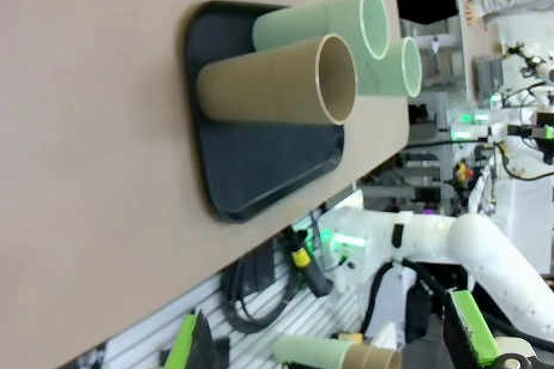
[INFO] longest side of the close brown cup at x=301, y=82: 0.168 metres
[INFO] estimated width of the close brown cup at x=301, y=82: 0.071 metres
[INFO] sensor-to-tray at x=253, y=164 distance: 0.555 metres
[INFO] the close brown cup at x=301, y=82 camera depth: 0.384 metres
